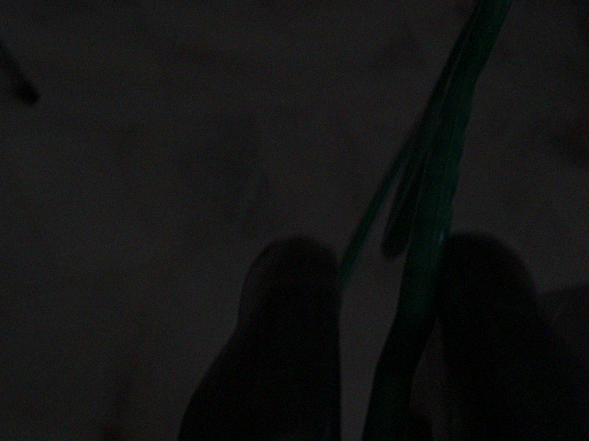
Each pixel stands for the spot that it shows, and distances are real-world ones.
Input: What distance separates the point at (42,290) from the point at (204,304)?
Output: 222 mm
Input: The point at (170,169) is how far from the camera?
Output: 1007 mm
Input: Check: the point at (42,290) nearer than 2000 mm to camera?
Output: yes
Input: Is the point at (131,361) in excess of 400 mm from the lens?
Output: yes
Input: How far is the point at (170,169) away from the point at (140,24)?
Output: 335 mm
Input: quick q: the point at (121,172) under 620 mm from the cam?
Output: no
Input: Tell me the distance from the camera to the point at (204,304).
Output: 900 mm
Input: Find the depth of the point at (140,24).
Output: 1158 mm
